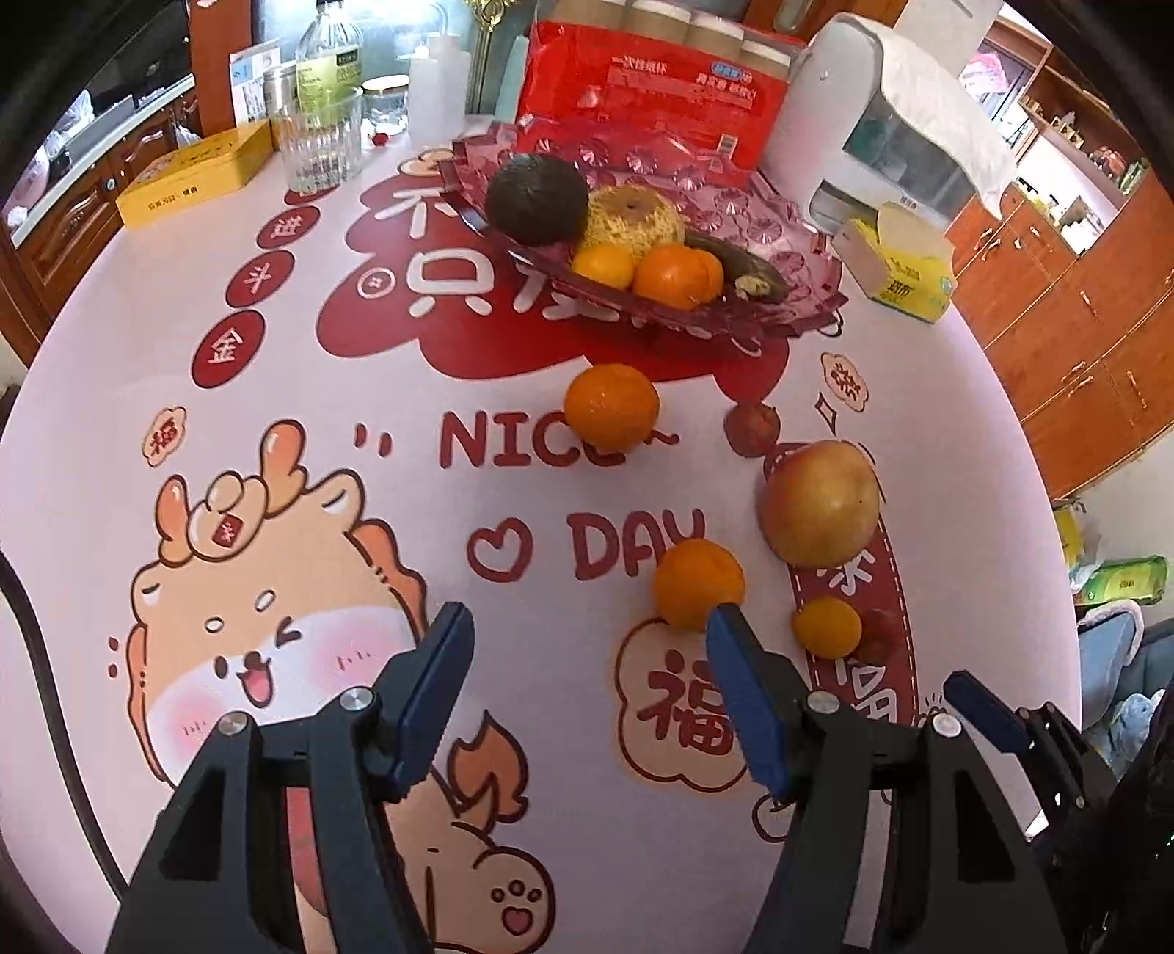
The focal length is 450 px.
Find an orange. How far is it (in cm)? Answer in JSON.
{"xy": [613, 402], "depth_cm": 19.8}
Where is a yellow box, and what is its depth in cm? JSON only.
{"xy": [899, 260], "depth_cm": 34.3}
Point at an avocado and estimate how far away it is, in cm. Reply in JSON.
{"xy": [536, 200], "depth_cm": 19.0}
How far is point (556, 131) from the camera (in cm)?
27.5
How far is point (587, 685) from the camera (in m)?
0.180
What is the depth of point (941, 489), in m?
0.286
